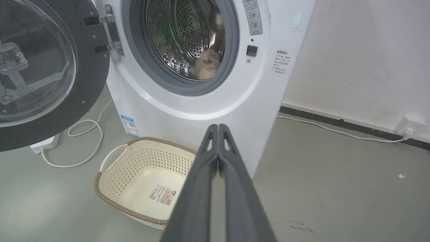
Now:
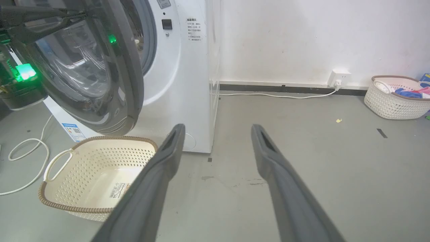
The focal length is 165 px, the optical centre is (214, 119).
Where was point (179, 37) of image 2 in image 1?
[261, 66]
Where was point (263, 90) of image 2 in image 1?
[317, 119]
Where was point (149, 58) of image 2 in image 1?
[221, 78]
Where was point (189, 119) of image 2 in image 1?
[243, 143]
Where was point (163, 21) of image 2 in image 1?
[249, 46]
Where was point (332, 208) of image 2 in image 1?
out of view
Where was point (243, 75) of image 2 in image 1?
[298, 100]
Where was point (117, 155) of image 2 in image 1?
[163, 157]
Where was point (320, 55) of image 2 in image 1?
[394, 96]
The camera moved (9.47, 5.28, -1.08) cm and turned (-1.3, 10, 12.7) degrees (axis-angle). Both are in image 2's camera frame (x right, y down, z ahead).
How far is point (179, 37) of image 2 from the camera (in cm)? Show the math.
In image 1: (261, 66)
Lens distortion: small
With the camera's turn undone = (261, 66) rotated by (1.3, -10, -12.7) degrees = (219, 58)
Shift in x = 219 - 179 = 40 px
Pixels from centre = 219 - 214 = 5 px
Depth = (focal length * move right - pixels from centre * move ahead) / shift = (165 * 9.47 - 5 * (-1.08)) / 40 = (1562.55 - (-5.4)) / 40 = 1567.95 / 40 = 39.2 cm
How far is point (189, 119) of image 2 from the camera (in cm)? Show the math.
In image 1: (243, 143)
Lens distortion: small
With the camera's turn undone = (243, 143) rotated by (1.3, -10, -12.7) degrees = (218, 135)
Shift in x = 218 - 189 = 29 px
Pixels from centre = 218 - 214 = 4 px
Depth = (focal length * move right - pixels from centre * move ahead) / shift = (165 * 9.47 - 4 * (-1.08)) / 29 = (1562.55 - (-4.32)) / 29 = 1566.87 / 29 = 54.0 cm
